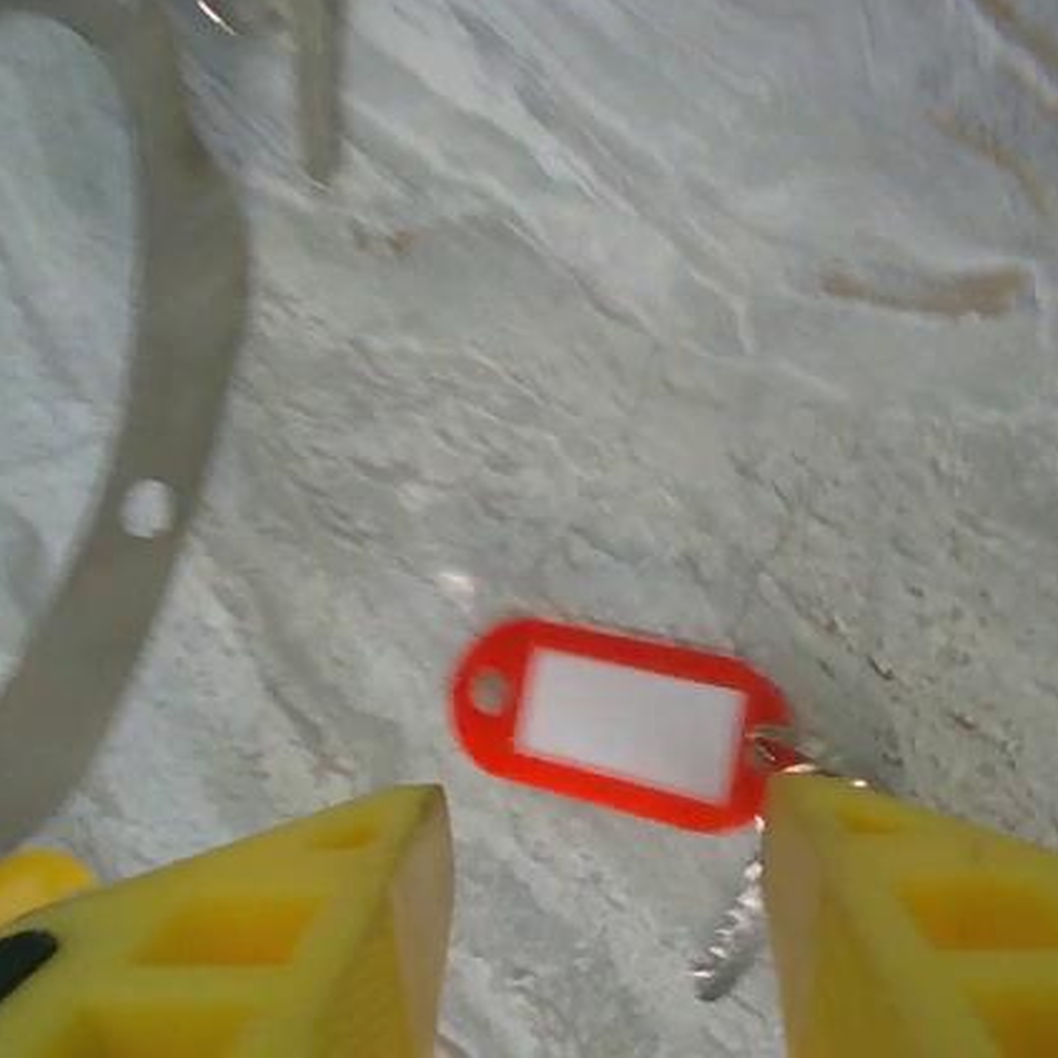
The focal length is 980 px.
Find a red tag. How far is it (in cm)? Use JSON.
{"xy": [635, 725], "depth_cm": 13.3}
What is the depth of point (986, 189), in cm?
11.3
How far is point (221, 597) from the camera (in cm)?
16.7
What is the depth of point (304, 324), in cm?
15.7
